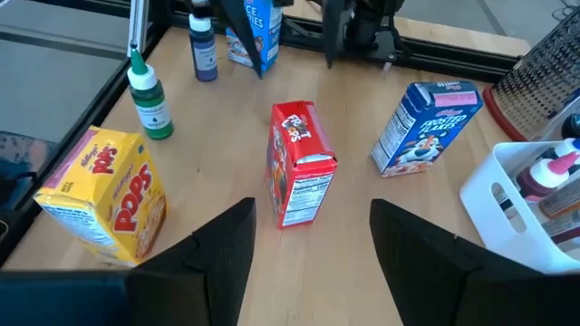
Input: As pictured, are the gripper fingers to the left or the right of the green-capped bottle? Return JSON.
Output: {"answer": "right"}
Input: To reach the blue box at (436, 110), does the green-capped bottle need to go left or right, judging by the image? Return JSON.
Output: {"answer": "right"}
